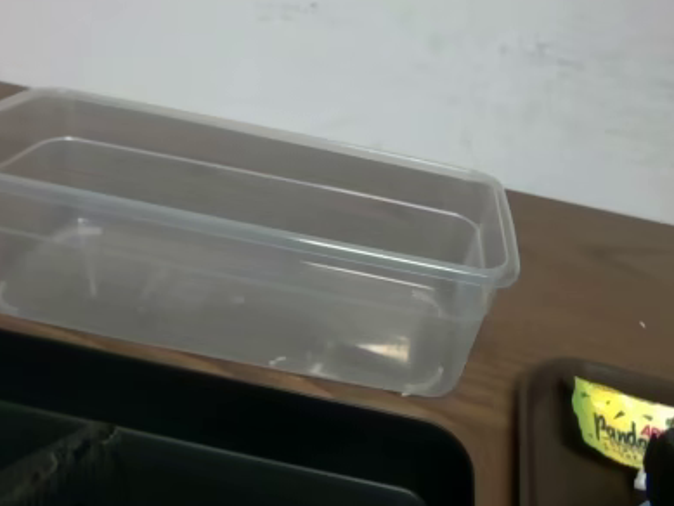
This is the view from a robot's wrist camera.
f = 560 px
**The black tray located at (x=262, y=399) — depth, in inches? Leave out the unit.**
10.5

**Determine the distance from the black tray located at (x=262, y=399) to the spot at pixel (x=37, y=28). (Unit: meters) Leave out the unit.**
0.536

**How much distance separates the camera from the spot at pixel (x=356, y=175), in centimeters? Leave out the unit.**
38.2

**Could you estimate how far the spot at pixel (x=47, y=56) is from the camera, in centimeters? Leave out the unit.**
62.6

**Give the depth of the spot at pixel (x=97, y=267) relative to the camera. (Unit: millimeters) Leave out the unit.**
313

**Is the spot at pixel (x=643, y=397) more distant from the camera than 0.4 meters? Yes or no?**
No

